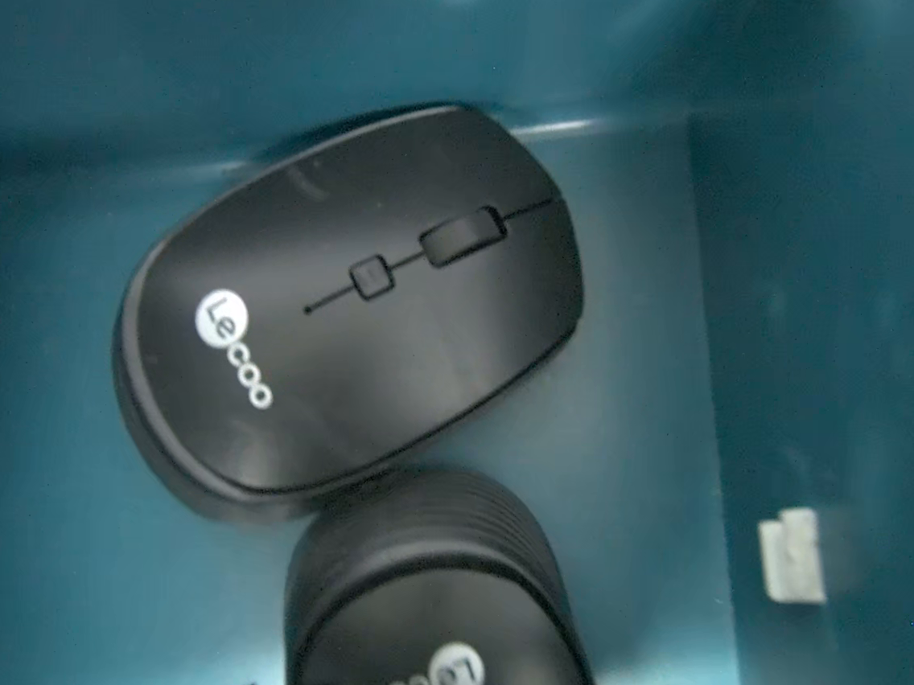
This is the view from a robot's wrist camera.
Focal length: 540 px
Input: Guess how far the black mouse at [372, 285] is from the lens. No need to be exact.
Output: 0.10 m.
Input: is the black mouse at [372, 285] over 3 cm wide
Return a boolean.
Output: true
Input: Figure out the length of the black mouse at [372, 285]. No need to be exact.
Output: About 0.10 m, I think.
